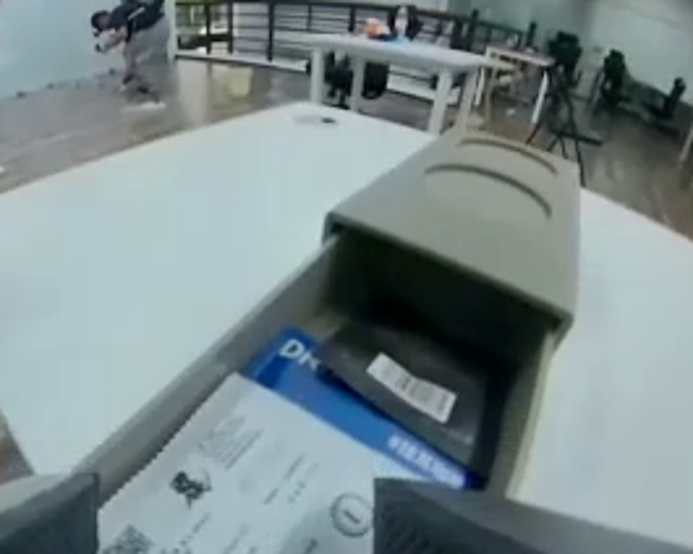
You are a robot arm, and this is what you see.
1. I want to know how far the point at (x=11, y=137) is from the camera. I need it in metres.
2.368m
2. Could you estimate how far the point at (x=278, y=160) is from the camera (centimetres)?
41.4cm
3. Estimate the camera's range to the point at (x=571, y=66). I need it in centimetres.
502.0cm
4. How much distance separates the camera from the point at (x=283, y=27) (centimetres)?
489.0cm
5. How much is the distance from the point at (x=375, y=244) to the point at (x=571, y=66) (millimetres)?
6392mm
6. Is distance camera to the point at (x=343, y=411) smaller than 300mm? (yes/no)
yes
